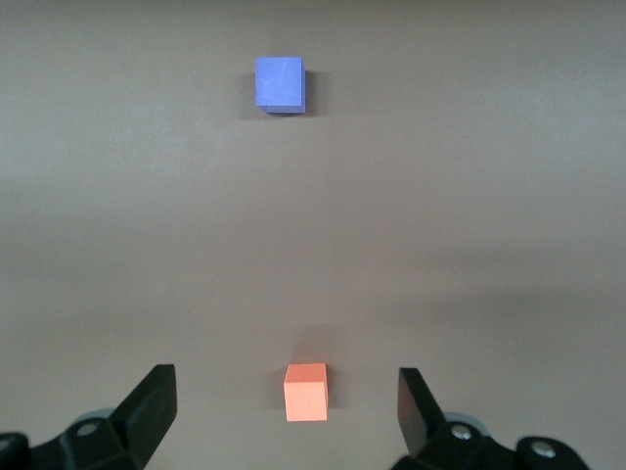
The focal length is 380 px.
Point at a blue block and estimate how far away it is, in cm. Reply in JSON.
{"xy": [281, 90], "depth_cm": 48.8}
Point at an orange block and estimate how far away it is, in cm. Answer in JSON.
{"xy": [305, 384], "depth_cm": 56.1}
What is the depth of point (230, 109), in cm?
55.1
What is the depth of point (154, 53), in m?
0.54
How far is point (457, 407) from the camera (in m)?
0.61
